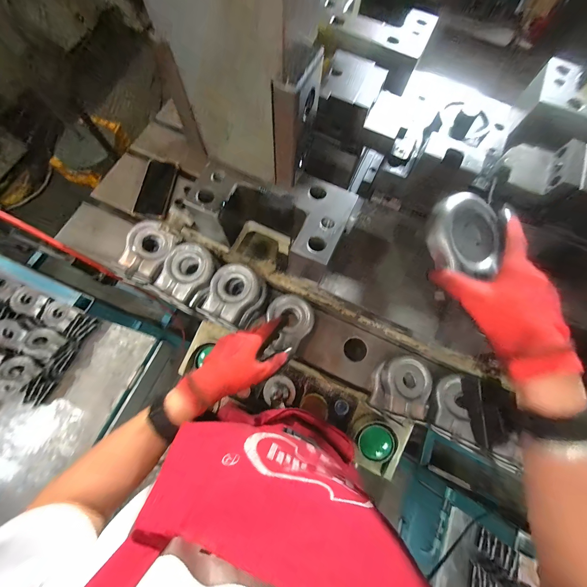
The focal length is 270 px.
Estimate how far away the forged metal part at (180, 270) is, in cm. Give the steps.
Endpoints: (202, 246), (171, 297)
True size ≈ 12.0 cm
Apparent size = √((202 - 171)² + (297 - 246)²) = 60 px
Distance = focal length × true size / apparent size = 270 × 12.0 / 60 = 54.0 cm
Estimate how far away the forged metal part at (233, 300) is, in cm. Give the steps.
Endpoints: (247, 266), (224, 324)
True size ≈ 12.6 cm
Apparent size = √((247 - 224)² + (324 - 266)²) = 62 px
Distance = focal length × true size / apparent size = 270 × 12.6 / 62 = 54.9 cm
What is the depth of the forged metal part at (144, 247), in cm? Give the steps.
Endpoints: (160, 221), (127, 277)
True size ≈ 13.9 cm
Apparent size = √((160 - 127)² + (277 - 221)²) = 65 px
Distance = focal length × true size / apparent size = 270 × 13.9 / 65 = 57.7 cm
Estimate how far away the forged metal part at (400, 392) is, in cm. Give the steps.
Endpoints: (410, 356), (394, 415)
True size ≈ 12.3 cm
Apparent size = √((410 - 394)² + (415 - 356)²) = 61 px
Distance = focal length × true size / apparent size = 270 × 12.3 / 61 = 54.4 cm
